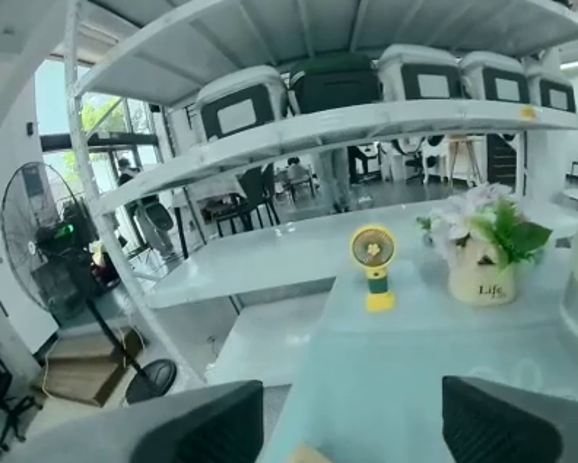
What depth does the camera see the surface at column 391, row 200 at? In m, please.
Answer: Estimated at 3.07 meters.
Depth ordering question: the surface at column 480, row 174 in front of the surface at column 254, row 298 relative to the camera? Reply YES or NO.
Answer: NO
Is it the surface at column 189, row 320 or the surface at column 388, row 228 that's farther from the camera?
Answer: Looks like the surface at column 189, row 320.
